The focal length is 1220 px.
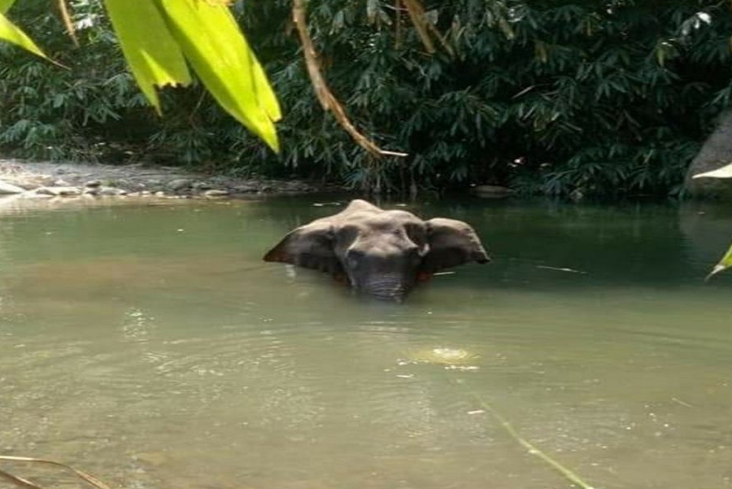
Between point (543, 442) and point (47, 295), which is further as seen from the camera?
point (47, 295)

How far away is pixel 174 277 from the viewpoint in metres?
7.16

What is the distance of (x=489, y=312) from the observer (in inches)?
239

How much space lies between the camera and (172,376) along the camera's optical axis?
186 inches

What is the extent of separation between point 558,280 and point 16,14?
11.3 meters

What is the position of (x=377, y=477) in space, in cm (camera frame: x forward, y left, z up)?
(346, -3, -66)

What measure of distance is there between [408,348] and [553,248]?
11.4ft

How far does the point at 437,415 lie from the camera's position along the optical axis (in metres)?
4.15

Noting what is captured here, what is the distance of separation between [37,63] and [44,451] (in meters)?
13.1

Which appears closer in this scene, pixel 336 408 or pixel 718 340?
pixel 336 408

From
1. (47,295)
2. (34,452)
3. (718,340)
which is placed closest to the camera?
(34,452)

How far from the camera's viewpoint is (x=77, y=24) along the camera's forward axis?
12.3 meters

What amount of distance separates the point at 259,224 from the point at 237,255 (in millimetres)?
1939

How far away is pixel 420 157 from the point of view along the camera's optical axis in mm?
13683

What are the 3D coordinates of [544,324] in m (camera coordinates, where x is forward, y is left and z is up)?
(5.76, -0.84, -0.38)

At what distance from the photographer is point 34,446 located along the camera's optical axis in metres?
3.75

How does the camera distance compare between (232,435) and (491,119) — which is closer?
(232,435)

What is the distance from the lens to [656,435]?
12.7 feet

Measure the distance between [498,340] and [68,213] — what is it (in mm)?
6641

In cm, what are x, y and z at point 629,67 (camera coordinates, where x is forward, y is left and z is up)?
(1281, -277, 185)

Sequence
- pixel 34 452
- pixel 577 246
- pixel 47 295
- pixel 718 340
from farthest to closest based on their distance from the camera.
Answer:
pixel 577 246, pixel 47 295, pixel 718 340, pixel 34 452

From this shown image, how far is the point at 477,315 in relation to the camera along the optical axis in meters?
6.03

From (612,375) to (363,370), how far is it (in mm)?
974
